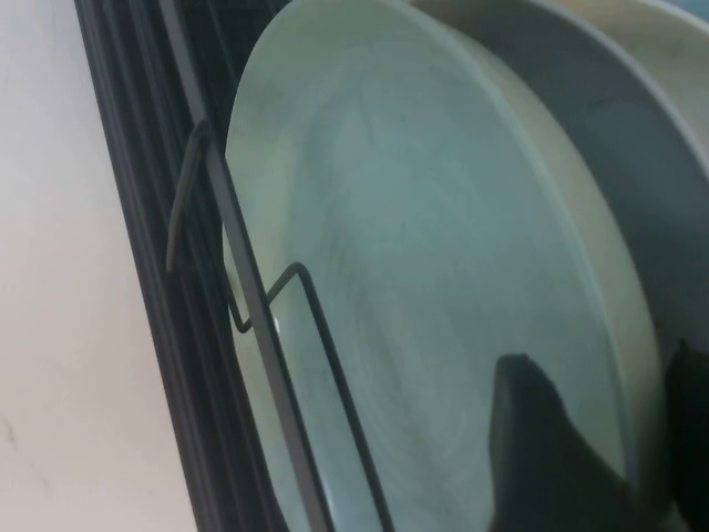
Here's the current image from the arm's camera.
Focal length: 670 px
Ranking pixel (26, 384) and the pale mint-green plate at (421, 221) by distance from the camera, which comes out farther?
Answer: I'd go with pixel (26, 384).
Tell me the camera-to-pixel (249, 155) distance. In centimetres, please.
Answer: Its depth is about 21.0 cm.
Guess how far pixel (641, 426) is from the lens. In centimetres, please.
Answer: Close to 10.2 cm.
